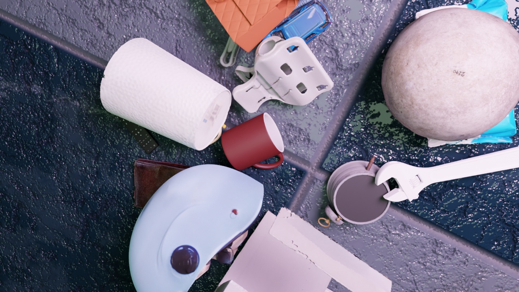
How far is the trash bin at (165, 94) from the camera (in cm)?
58.6
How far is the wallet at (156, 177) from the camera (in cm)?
72.1
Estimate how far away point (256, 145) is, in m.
0.605
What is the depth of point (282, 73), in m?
0.545
